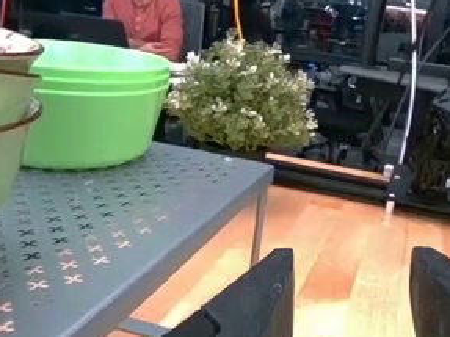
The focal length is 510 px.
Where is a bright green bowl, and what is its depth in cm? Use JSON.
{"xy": [93, 132], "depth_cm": 28.4}
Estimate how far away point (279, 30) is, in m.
3.213
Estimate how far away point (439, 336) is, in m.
0.085
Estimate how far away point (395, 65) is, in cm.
138.4
